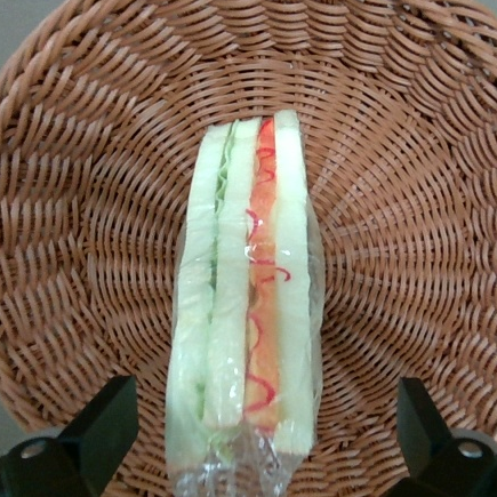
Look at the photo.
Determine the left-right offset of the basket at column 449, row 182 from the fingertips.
Measured sideways from the fingers, the position of the basket at column 449, row 182 is 90 millimetres right.

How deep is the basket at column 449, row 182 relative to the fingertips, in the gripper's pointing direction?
Along where the gripper points, the separation between its tips and the basket at column 449, row 182 is 83 millimetres.

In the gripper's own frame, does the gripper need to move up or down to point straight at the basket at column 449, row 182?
For pointing at the basket at column 449, row 182, the required vertical shift in the gripper's frame is up.

